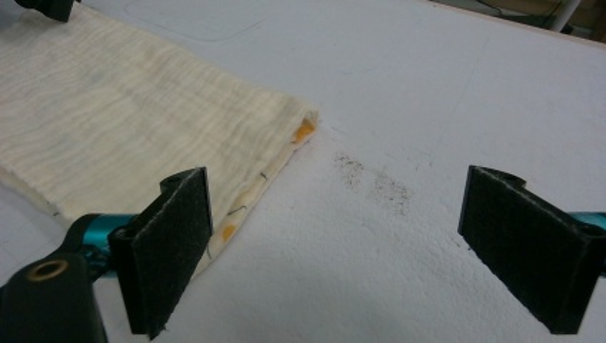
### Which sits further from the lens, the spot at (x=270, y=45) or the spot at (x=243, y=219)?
The spot at (x=270, y=45) is farther.

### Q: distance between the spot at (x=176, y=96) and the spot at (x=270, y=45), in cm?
roughly 10.6 cm

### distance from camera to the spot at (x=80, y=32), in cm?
Maybe 27.2 cm.

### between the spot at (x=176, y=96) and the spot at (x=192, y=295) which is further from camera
The spot at (x=176, y=96), by depth.

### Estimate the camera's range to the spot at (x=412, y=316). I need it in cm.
Close to 13.0 cm.

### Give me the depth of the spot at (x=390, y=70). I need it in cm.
About 26.0 cm.

